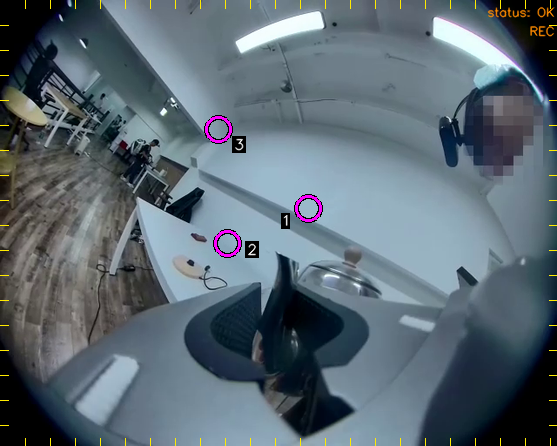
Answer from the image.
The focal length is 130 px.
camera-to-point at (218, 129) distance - 8ft
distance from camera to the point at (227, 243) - 6ft
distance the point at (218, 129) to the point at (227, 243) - 9ft
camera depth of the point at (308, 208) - 4ft
